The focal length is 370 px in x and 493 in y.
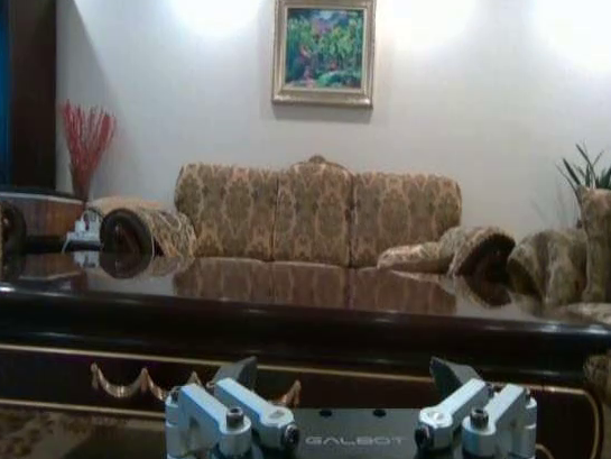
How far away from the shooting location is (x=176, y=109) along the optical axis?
3071mm

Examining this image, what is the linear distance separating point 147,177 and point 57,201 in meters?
0.799

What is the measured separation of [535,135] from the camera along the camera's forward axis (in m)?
2.799

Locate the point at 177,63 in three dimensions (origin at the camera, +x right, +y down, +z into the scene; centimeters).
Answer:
(-104.3, -101.9, 307.4)

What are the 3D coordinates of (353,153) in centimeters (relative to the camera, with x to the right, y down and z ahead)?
(39.4, -46.2, 294.2)

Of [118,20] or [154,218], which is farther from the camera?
[118,20]

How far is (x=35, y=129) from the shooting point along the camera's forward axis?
2.949 m

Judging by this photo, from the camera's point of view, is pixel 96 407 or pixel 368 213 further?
pixel 368 213

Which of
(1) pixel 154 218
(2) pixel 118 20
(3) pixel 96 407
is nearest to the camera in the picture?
(3) pixel 96 407

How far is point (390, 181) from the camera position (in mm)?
2620

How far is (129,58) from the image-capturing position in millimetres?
3108

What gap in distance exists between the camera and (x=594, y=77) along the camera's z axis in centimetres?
276.3

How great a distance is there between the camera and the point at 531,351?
726mm

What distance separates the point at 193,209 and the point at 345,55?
1.501m

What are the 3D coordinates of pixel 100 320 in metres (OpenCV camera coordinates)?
(-0.453, 0.151, 0.821)

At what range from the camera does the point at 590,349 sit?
703mm

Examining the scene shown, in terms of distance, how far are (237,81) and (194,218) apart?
94.7cm

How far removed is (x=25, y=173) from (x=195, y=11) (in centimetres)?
160.2

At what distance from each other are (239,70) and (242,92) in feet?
0.457

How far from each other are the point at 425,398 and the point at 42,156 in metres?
3.322

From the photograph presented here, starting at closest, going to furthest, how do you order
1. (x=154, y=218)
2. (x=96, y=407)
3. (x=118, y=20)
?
(x=96, y=407) < (x=154, y=218) < (x=118, y=20)

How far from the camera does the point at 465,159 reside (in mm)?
2850

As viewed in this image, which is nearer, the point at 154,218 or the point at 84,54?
the point at 154,218
